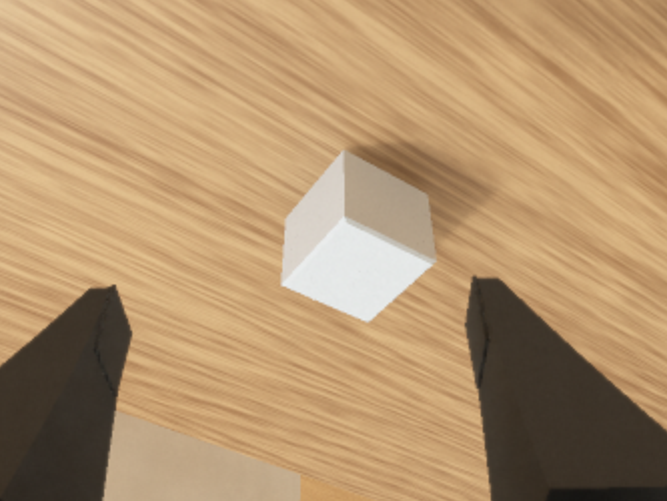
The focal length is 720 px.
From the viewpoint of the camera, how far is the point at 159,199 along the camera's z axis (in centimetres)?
27.0

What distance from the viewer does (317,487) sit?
2326mm

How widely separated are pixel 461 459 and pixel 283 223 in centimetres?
20.9

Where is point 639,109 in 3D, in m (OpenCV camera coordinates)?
(0.102, -0.047, 0.241)

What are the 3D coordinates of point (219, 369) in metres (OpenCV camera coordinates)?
(-0.056, 0.058, 0.349)

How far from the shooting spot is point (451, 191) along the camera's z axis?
0.875 ft

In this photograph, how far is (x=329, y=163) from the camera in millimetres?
257

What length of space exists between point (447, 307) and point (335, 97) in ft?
0.390

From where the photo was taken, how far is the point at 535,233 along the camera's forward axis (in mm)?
282

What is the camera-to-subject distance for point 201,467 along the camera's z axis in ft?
2.492

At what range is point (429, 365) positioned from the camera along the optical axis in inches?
13.62

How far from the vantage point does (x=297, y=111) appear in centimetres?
24.2
